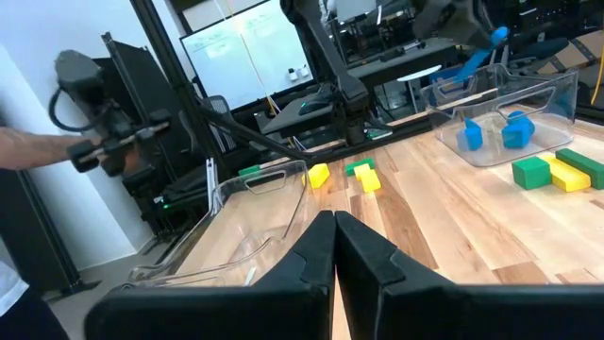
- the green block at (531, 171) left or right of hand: right
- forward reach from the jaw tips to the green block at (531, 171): 26.5 centimeters
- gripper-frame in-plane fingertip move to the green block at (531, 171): right 27.1 centimeters, down 8.1 centimeters
